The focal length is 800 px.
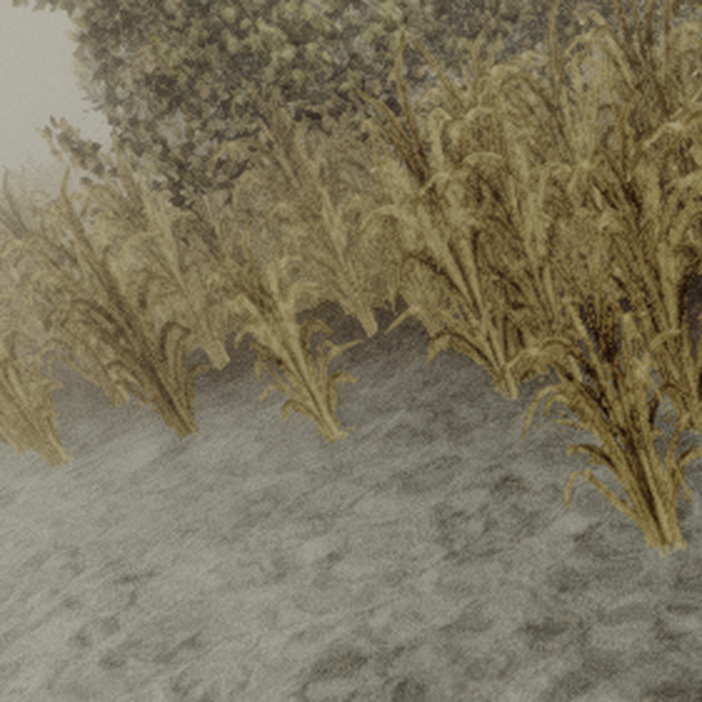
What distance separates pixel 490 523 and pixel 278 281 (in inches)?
80.0

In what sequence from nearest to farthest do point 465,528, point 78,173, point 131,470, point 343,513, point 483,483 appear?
point 465,528
point 483,483
point 343,513
point 131,470
point 78,173

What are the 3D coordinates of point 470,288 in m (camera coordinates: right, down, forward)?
(0.69, -0.35, 4.42)

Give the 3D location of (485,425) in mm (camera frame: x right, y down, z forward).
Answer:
(789, 428, 4469)

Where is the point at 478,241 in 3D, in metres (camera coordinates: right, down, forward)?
(0.69, -0.58, 4.15)

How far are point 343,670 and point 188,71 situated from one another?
4.96m

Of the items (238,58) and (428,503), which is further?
(238,58)

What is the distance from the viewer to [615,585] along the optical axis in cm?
297

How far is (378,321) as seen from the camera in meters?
6.75

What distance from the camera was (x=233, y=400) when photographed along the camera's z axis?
6491mm

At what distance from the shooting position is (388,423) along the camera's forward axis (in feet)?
16.5

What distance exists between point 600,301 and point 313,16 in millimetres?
5228

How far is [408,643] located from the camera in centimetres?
323

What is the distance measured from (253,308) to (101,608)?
5.88 feet

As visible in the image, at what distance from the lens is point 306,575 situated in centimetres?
399

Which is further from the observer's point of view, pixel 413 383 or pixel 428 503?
pixel 413 383

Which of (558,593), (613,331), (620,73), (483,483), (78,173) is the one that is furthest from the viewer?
(78,173)

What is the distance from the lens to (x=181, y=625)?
4.08m

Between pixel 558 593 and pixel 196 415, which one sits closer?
pixel 558 593

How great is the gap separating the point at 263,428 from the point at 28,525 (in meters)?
1.71

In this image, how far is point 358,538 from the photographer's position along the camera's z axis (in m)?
4.07

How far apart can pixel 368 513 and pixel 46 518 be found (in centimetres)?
277

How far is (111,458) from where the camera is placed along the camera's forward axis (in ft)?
21.3
